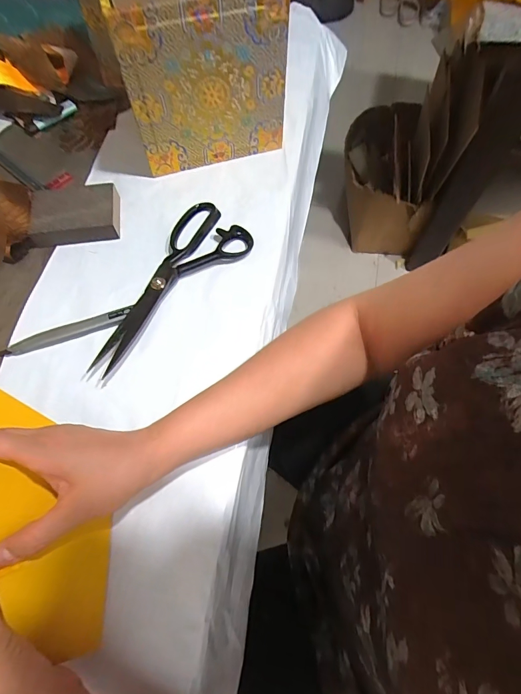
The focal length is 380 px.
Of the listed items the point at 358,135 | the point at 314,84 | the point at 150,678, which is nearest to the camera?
the point at 150,678

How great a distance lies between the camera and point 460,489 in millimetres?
201

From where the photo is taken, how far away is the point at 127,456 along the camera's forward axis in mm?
289

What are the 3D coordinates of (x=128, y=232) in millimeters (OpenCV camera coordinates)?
(-164, -143, 477)

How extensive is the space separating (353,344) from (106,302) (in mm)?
279

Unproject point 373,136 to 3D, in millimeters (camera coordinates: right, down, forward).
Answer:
(372, -692, 1257)

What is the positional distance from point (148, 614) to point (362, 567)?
0.573 ft

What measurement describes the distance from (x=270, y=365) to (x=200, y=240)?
0.210m

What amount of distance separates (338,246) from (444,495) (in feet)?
4.057

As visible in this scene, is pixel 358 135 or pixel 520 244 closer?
pixel 520 244

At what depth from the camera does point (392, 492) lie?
25.0 centimetres

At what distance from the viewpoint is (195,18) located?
0.373 m

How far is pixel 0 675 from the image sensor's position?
21.9cm

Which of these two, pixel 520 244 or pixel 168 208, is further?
pixel 168 208

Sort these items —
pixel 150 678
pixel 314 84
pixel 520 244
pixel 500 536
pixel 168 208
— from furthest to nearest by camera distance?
pixel 314 84 > pixel 168 208 > pixel 150 678 > pixel 520 244 > pixel 500 536

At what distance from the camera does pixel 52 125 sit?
549 mm

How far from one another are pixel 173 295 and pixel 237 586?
0.300 m

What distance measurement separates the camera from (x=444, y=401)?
22.6 cm

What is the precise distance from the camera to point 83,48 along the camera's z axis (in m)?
0.627

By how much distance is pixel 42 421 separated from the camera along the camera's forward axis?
1.220 ft

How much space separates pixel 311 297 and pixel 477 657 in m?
1.128

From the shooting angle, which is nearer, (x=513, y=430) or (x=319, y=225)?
(x=513, y=430)

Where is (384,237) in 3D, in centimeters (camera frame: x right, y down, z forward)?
(41.2, -36.5, 127.2)
